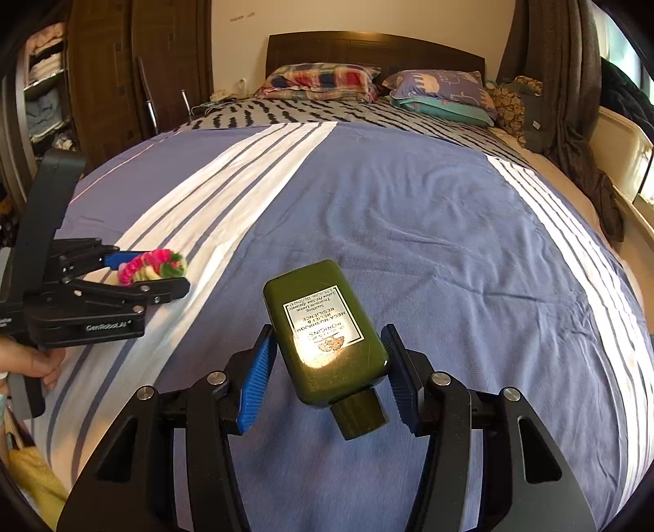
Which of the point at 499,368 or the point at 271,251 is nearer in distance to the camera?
the point at 499,368

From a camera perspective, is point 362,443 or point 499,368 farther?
point 499,368

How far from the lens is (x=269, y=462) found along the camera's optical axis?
0.103m

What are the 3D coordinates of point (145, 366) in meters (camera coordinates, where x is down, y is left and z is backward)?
(0.071, 0.132, -0.139)

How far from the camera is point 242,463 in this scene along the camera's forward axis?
0.333 feet

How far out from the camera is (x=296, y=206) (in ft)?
0.957

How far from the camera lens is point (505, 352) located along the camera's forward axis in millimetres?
158

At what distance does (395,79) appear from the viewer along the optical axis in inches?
43.50

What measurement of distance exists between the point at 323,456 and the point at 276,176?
0.357 metres

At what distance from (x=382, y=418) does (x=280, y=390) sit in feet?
0.242

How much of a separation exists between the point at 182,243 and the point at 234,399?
23.0cm

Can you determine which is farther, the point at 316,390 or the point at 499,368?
the point at 499,368

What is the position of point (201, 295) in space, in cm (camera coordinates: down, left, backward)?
(2.2, 10.5, -19.3)

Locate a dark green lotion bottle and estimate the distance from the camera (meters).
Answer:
(327,327), 0.101 meters

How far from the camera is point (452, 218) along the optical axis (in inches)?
11.76

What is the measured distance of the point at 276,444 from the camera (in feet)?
0.366

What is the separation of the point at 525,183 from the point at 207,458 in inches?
29.08

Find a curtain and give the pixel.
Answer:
(572, 102)

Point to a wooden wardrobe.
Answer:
[102, 61]

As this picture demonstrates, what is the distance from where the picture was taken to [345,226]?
0.266 meters
